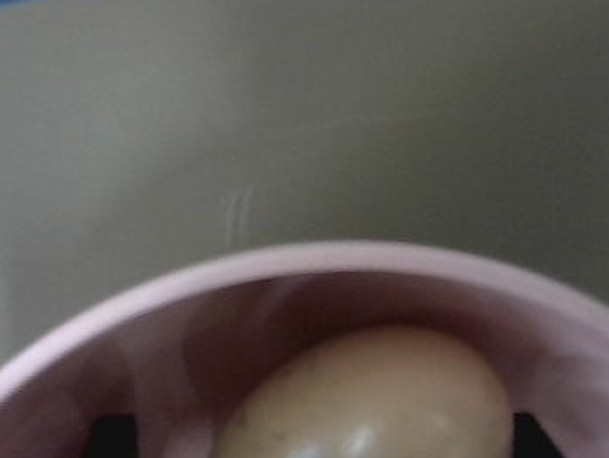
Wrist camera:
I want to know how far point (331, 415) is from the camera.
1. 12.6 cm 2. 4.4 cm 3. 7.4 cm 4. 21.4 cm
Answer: 1
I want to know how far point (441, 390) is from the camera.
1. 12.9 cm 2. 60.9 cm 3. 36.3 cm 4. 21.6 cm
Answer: 1
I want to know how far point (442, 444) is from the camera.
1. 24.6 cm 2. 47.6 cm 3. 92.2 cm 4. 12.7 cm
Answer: 4
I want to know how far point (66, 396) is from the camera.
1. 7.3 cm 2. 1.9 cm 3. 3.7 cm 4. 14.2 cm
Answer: 4
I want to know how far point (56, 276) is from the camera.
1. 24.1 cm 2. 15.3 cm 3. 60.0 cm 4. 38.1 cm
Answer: 2
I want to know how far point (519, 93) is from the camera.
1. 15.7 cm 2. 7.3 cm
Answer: 1
